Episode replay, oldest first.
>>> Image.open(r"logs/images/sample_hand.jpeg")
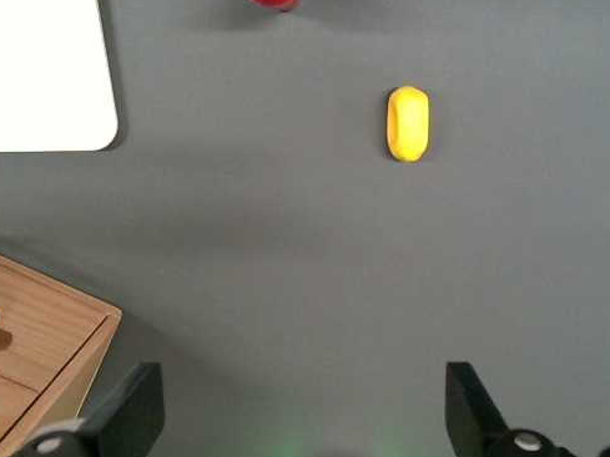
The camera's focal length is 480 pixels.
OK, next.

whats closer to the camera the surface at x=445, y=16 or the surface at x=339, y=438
surface at x=445, y=16
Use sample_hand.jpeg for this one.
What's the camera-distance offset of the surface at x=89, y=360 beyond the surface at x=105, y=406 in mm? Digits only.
456
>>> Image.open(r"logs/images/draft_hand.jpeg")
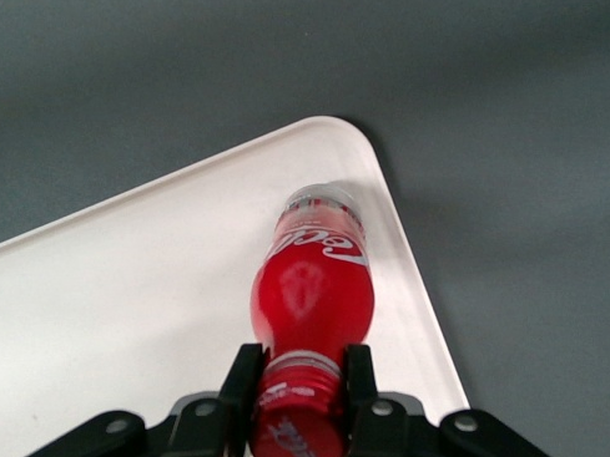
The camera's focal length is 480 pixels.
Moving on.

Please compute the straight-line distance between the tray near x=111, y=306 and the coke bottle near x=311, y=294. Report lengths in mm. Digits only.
225
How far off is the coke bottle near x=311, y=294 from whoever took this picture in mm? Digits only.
166
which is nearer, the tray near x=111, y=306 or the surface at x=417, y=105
surface at x=417, y=105
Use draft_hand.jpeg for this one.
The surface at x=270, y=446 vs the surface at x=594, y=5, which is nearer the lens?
surface at x=270, y=446
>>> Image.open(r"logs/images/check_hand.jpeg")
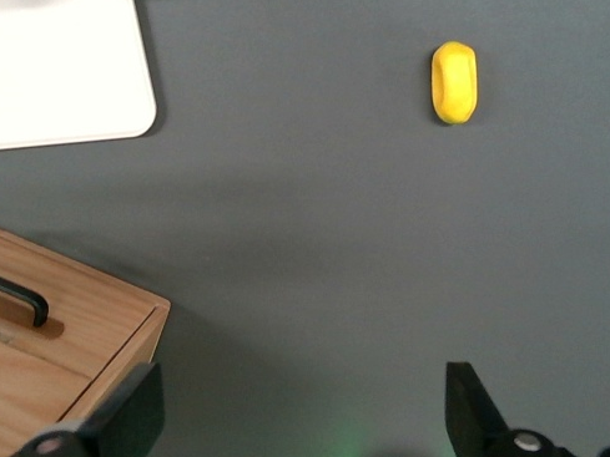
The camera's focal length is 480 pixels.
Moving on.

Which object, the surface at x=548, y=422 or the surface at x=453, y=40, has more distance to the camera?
surface at x=548, y=422
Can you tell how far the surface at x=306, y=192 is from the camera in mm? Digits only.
566
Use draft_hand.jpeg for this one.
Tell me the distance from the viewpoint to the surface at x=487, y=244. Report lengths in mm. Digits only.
302
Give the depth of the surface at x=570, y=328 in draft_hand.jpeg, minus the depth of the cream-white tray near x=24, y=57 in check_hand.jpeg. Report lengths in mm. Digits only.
-238
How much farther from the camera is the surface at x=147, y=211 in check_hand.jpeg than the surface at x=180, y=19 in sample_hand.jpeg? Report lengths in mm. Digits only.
89
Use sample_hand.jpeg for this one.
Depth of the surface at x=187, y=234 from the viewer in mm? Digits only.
606
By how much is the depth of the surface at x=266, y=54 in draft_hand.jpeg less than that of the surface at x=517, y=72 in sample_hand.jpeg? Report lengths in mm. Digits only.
213
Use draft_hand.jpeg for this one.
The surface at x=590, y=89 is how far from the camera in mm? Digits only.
277
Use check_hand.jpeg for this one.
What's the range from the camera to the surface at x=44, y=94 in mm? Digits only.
556
